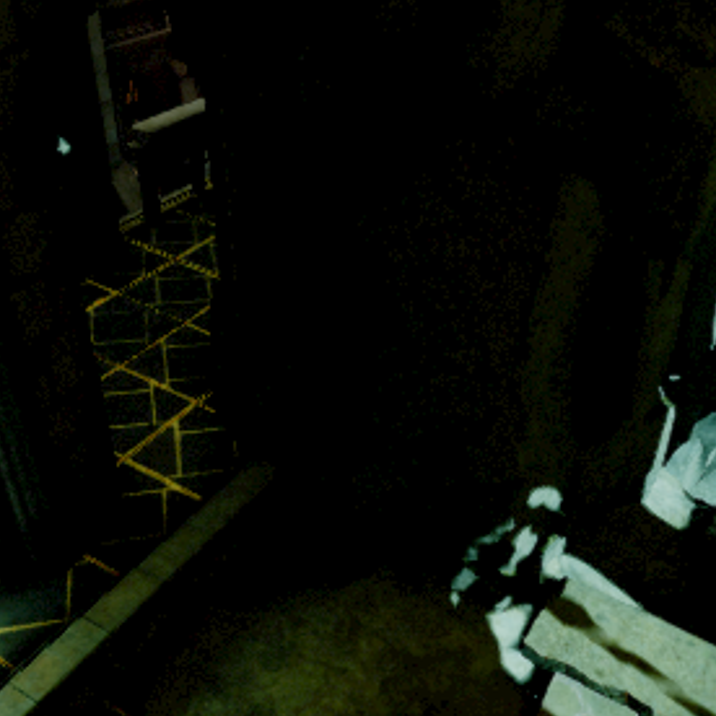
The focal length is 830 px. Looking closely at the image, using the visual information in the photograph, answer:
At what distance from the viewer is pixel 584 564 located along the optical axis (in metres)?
7.51

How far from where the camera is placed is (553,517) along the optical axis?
24.2 ft

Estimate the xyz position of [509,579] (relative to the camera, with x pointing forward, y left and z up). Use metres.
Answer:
(6.84, -1.30, -1.86)

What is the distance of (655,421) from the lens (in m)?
7.69

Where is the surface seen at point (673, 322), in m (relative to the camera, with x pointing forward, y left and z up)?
(7.21, -2.87, 0.31)

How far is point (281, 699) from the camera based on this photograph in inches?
243

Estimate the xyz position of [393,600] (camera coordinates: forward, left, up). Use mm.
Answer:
(6840, -324, -2001)

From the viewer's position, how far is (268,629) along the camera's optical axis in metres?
6.62

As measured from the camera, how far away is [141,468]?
7723 mm

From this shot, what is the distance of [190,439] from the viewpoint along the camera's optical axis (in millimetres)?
8030

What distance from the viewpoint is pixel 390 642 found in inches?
259

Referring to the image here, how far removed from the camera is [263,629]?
6622mm
